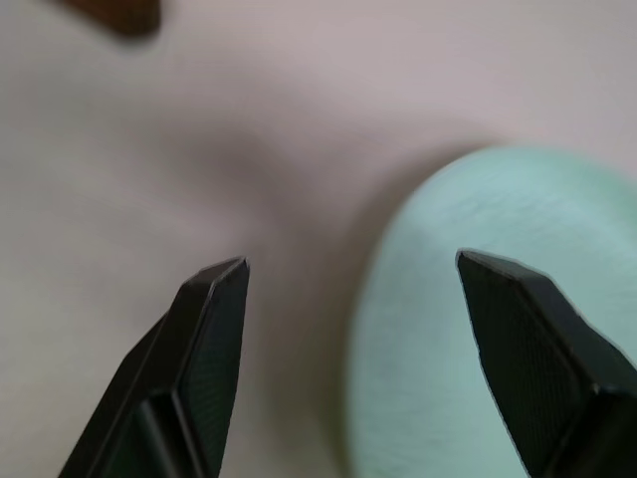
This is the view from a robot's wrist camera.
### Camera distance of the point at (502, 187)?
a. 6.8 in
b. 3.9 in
a. 6.8 in

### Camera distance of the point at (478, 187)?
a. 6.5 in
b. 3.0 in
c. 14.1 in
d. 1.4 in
a. 6.5 in

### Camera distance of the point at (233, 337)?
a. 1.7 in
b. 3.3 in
b. 3.3 in

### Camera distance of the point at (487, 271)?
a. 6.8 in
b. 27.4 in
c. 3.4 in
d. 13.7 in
c. 3.4 in

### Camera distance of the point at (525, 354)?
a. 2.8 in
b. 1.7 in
a. 2.8 in

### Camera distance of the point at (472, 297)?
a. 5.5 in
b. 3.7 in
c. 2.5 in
b. 3.7 in

